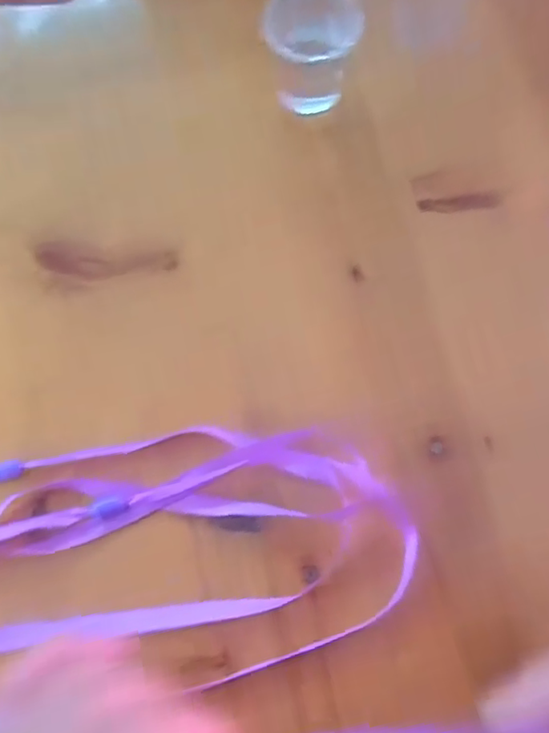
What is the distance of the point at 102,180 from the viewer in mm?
334

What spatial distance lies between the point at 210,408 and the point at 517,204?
0.20 m

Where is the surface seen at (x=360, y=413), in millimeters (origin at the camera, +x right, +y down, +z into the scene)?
(42, 23, 285)

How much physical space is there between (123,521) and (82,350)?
0.300 feet

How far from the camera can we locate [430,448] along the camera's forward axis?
28.0 centimetres

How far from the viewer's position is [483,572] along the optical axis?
259 mm

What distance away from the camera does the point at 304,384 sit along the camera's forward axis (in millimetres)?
286

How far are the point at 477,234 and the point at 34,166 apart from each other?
0.25 meters

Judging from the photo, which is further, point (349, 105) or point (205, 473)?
point (349, 105)

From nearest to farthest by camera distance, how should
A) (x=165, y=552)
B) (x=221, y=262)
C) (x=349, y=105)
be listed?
(x=165, y=552), (x=221, y=262), (x=349, y=105)

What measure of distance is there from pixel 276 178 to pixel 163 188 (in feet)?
0.21

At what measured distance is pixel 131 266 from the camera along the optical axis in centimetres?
31.6

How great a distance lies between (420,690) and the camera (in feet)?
0.81

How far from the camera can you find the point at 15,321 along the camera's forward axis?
30.5 centimetres

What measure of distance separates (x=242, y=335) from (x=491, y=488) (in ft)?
0.46

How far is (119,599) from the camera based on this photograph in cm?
26.2

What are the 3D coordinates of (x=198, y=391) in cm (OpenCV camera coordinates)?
(-3.8, 1.3, 29.0)

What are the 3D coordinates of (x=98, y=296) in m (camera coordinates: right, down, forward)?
(-0.094, -0.037, 0.311)

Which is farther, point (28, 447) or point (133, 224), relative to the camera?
point (133, 224)

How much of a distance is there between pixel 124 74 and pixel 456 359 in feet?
0.85

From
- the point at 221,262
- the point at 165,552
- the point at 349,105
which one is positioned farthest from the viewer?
the point at 349,105

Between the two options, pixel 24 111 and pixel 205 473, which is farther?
pixel 24 111

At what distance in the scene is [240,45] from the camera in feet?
1.17
